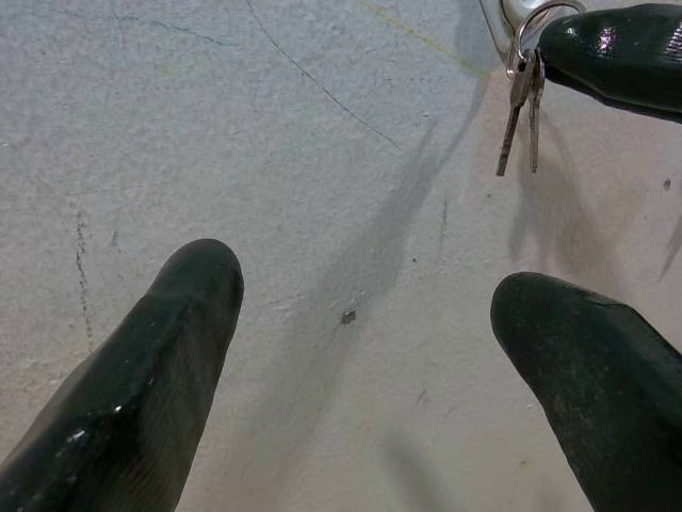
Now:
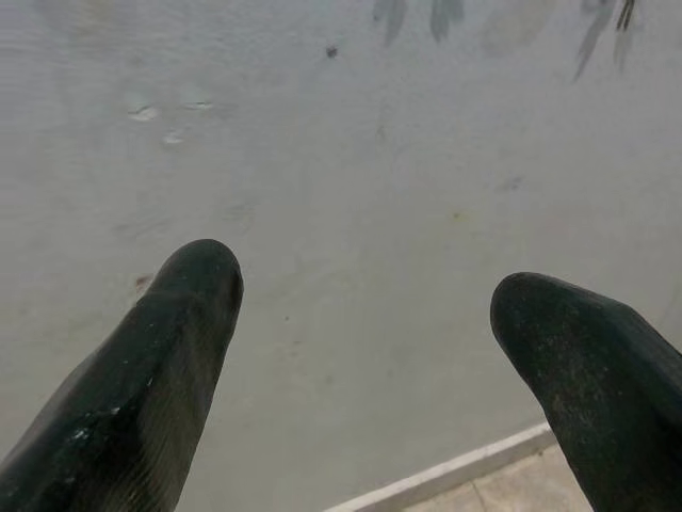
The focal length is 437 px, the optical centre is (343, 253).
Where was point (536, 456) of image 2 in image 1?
out of view
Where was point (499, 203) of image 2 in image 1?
hidden
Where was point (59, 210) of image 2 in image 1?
out of view
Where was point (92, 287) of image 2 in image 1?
out of view
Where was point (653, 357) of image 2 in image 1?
on the gripper
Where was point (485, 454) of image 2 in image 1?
out of view
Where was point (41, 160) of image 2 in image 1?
out of view
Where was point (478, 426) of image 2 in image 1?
out of view
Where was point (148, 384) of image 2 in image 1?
on the gripper
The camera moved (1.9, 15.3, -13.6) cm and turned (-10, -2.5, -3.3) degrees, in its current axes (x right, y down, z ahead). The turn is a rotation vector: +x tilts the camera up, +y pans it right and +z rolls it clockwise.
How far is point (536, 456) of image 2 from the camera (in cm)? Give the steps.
Same point in image 1: out of view, so can't triangulate
Depth by eye ≈ 94.6 cm
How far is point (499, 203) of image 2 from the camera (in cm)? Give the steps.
Same point in image 1: hidden, so can't triangulate
Depth by eye ≈ 50.5 cm
